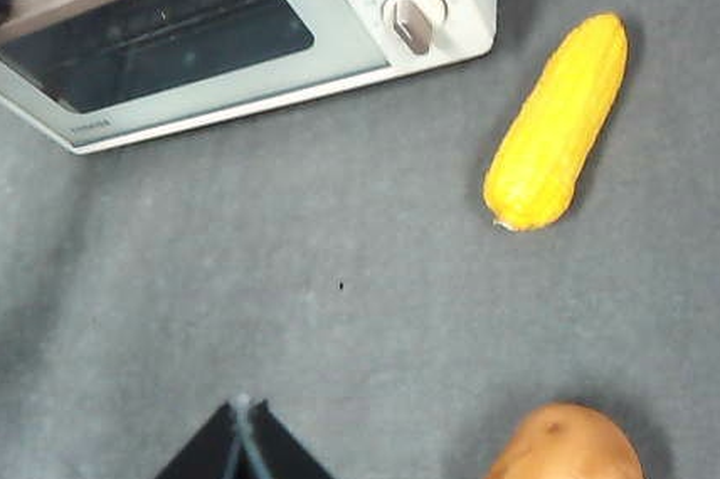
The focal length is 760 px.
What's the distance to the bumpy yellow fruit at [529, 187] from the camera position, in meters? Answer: 0.402 m
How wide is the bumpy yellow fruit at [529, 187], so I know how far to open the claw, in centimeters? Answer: 4.2 cm
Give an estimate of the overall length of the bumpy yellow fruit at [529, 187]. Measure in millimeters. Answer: 133 mm
